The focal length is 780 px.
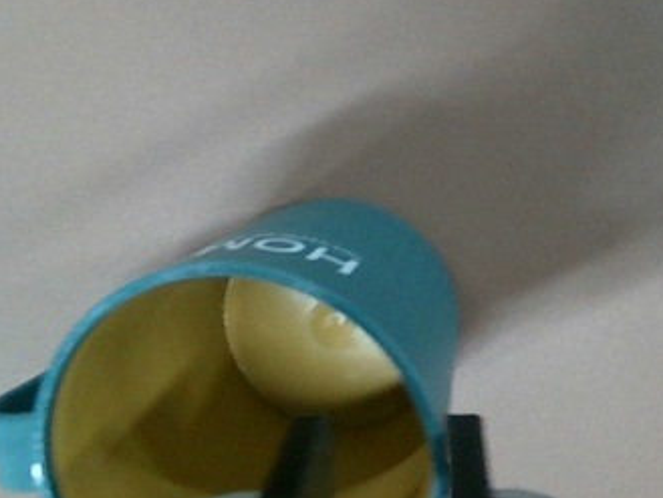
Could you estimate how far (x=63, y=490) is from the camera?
16.3 cm

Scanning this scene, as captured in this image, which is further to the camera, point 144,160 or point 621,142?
point 144,160

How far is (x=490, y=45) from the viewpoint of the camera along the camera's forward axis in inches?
8.63

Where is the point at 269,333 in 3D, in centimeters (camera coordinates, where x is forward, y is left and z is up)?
(24.0, 1.8, -2.5)

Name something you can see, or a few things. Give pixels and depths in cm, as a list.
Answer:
- cup (371, 273): 16.8 cm

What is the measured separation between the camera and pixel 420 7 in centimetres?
22.1

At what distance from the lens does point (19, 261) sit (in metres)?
0.264

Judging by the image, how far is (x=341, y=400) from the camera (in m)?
0.242

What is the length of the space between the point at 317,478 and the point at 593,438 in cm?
11.9

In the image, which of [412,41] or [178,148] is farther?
[178,148]

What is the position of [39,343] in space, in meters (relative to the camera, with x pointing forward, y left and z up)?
(0.269, 0.093, -0.030)

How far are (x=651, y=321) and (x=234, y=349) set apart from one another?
12.5cm

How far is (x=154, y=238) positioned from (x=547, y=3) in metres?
0.140

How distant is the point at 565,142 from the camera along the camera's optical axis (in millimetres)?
221

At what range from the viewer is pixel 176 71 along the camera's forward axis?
0.786 feet

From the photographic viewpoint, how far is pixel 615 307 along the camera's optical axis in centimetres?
22.9

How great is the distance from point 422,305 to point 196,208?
9.5cm

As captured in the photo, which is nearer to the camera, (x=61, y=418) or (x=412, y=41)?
(x=61, y=418)
